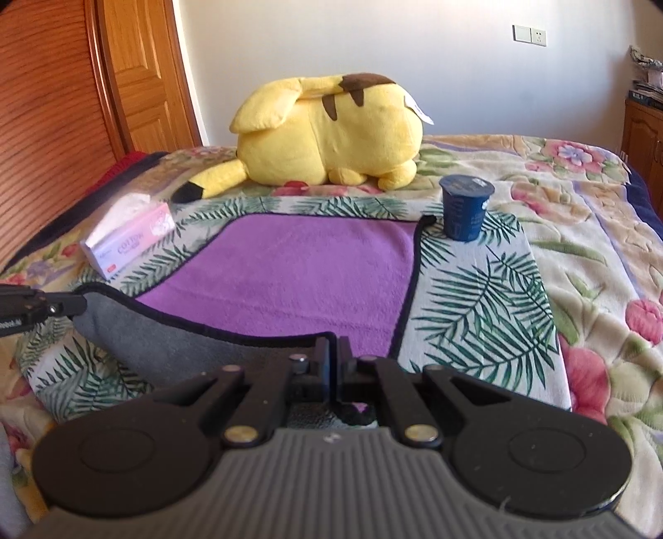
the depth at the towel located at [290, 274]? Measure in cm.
Approximately 33.3 cm.

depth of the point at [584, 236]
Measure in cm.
Approximately 36.0 cm.

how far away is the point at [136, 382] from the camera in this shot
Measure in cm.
Approximately 23.4 cm.

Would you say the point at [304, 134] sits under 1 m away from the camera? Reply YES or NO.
YES.

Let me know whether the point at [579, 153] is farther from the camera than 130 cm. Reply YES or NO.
NO.

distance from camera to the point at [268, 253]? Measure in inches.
Approximately 14.6 in.

